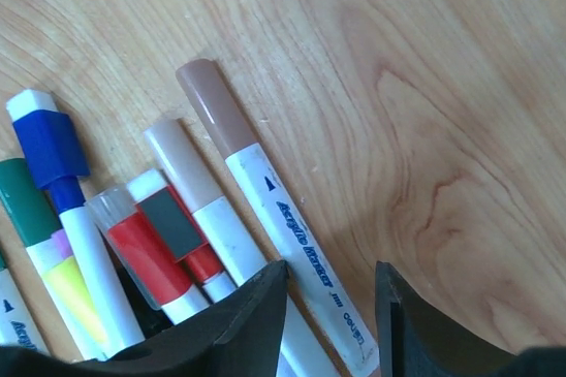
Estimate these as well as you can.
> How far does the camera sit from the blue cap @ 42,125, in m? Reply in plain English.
The blue cap @ 42,125 sits 0.142 m from the camera.
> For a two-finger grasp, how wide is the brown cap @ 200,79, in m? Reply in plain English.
The real width of the brown cap @ 200,79 is roughly 0.013 m.
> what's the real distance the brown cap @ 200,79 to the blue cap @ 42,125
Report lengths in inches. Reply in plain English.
distance from the brown cap @ 200,79 to the blue cap @ 42,125 is roughly 2.1 in
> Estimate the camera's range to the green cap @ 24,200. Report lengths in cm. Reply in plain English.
The camera is separated from the green cap @ 24,200 by 15.3 cm.
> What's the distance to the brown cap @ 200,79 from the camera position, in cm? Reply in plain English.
Measured from the camera, the brown cap @ 200,79 is 14.0 cm away.
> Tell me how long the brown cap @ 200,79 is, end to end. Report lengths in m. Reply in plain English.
A ruler laid along the brown cap @ 200,79 would read about 0.031 m.
